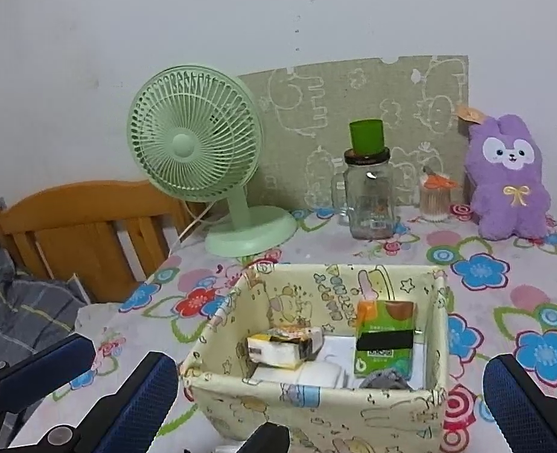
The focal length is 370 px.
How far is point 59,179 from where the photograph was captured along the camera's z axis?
0.937m

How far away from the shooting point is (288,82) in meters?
0.668

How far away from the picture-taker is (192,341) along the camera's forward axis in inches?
17.65

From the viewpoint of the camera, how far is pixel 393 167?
0.677 meters

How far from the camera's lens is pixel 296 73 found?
65.5cm

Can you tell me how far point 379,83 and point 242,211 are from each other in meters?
0.339

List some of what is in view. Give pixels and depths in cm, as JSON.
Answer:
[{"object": "purple plush rabbit", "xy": [508, 179], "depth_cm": 49.7}, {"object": "green tissue pack", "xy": [384, 336], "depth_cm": 31.6}, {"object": "pale yellow cartoon-print fabric box", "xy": [320, 411], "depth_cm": 23.2}, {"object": "green cup", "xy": [367, 138], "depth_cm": 53.8}, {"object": "wooden headboard", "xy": [84, 230], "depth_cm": 95.9}, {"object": "yellow-white pack", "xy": [280, 349], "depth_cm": 32.5}]

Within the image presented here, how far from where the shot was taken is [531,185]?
48.6 centimetres

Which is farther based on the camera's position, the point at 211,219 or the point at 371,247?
the point at 211,219

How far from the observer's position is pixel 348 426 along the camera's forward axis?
0.232 m

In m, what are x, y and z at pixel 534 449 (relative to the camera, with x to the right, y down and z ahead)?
(0.061, 0.054, 0.062)

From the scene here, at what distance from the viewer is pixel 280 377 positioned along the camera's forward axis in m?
0.323

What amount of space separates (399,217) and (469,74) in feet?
0.971

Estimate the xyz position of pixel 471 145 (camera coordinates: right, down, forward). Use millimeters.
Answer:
(322, -143, 559)

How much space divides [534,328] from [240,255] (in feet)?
1.526

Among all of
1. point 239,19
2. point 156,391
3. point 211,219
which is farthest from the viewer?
point 211,219

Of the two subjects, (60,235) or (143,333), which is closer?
(143,333)

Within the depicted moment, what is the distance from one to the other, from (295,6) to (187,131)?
320 mm
